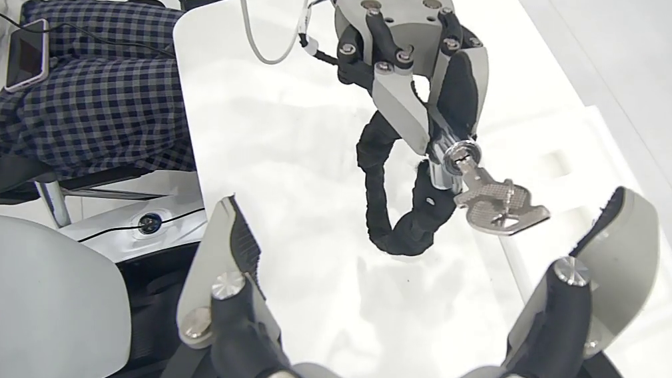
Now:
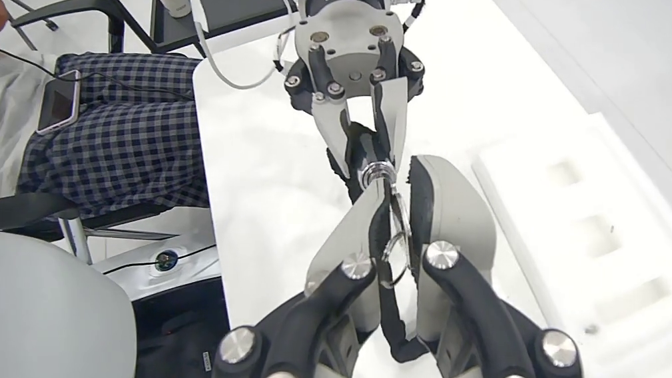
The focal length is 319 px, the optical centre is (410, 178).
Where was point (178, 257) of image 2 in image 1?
[163, 221]
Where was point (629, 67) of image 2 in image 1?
[623, 44]
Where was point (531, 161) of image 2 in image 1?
[524, 150]
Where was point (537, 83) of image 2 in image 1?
[536, 66]
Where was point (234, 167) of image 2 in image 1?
[222, 138]
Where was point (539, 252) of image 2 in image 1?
[525, 241]
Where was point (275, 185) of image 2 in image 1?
[266, 159]
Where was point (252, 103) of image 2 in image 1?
[238, 70]
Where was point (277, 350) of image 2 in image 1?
on the gripper
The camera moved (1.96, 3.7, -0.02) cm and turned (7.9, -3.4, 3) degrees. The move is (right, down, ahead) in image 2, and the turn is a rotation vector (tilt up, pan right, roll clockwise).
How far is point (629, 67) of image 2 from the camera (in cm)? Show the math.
Match in image 1: (623, 44)
Lens distortion: too large to triangulate
Estimated depth: about 135.4 cm
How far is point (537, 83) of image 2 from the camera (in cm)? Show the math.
Match in image 1: (536, 66)
Lens distortion: small
Without the rotation = (536, 66) rotated by (-7.9, 3.4, -3) degrees = (548, 105)
Disparity in y = 105 - 83 = 22 px
Pixels from centre = 105 - 178 = -73 px
Depth = (focal length * move down - pixels from centre * move ahead) / disparity = (319 * 3.7 - (-73) * (-0.02)) / 22 = (1180.3 - 1.46) / 22 = 1178.84 / 22 = 53.6 cm
